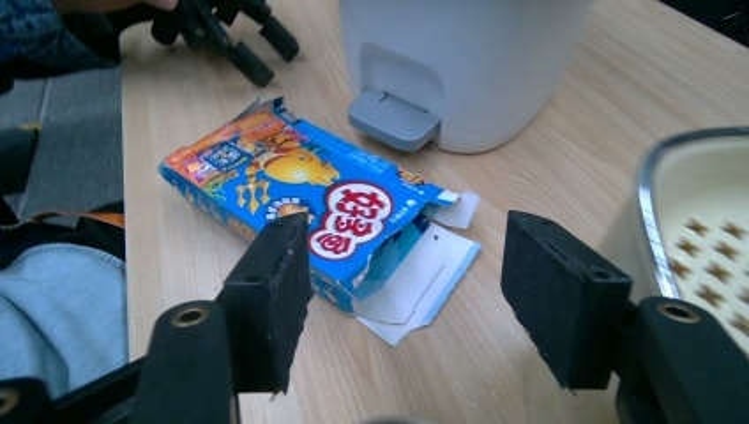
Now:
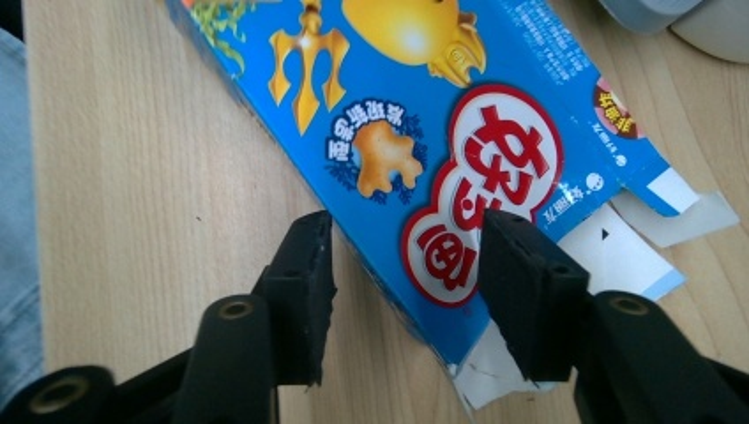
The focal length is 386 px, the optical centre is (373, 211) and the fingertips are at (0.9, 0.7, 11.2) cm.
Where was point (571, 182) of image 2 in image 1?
[400, 206]
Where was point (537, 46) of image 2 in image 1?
[364, 164]
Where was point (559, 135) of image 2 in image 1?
[387, 191]
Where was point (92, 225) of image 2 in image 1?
[158, 306]
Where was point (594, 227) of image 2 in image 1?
[429, 235]
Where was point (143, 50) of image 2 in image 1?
[182, 223]
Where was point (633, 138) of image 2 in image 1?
[423, 184]
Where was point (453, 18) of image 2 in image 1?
[318, 164]
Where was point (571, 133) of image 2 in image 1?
[392, 189]
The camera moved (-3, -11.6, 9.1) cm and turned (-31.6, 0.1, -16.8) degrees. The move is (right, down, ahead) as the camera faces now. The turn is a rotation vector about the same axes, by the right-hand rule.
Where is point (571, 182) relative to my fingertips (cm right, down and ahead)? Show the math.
Same point in image 1: (400, 206)
Lens distortion: small
Without the rotation = (400, 206) rotated by (31.6, -0.1, 16.8) degrees = (440, -19)
Parallax in y = -19 - 182 = -201 px
Pixels from centre = -19 - 211 = -230 px
Depth = (focal length × move down - pixels from centre × move ahead) / parallax = (386 × (-11.6) - (-230) × 9.1) / (-201) = (-4477.6 - (-2093)) / (-201) = -2384.6 / (-201) = 11.9 cm
Right of the camera = (x - centre x) × depth / focal length = (571 - 373) × 11.9 / 386 = 6.1 cm
Down from the camera = (y - centre y) × depth / focal length = (182 - 211) × 11.9 / 386 = -0.9 cm
Offset = (right, down, depth) - fingertips = (6.1, -0.9, 11.9) - (0.9, 0.7, 11.2) = (5.2, -1.6, 0.7) cm
Between the fingers? no
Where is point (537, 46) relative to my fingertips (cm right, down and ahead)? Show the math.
Same point in image 1: (364, 164)
Lens distortion: small
Without the rotation = (364, 164) rotated by (31.6, -0.1, 16.8) degrees = (416, -94)
Parallax in y = -94 - 46 = -140 px
Pixels from centre = -94 - 211 = -305 px
Depth = (focal length × move down - pixels from centre × move ahead) / parallax = (386 × (-11.6) - (-305) × 9.1) / (-140) = (-4477.6 - (-2775.5)) / (-140) = -1702.1 / (-140) = 12.2 cm
Right of the camera = (x - centre x) × depth / focal length = (537 - 373) × 12.2 / 386 = 5.2 cm
Down from the camera = (y - centre y) × depth / focal length = (46 - 211) × 12.2 / 386 = -5.2 cm
Offset = (right, down, depth) - fingertips = (5.2, -5.2, 12.2) - (0.9, 0.7, 11.2) = (4.3, -5.9, 1.0) cm
Between the fingers? no
